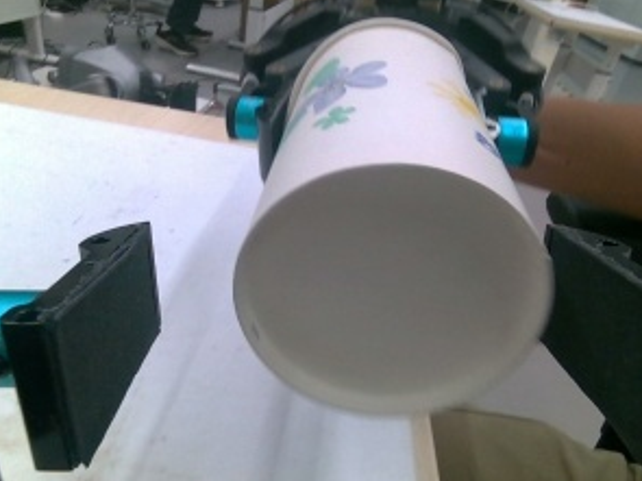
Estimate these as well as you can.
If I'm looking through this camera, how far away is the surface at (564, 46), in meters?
~3.247 m
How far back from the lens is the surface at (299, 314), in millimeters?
~99 mm
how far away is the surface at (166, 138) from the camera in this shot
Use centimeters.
~47.7 cm
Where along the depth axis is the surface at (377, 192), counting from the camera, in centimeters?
~8.8 cm
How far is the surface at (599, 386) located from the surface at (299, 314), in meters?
~0.056 m
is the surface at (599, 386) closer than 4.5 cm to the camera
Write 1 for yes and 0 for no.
0
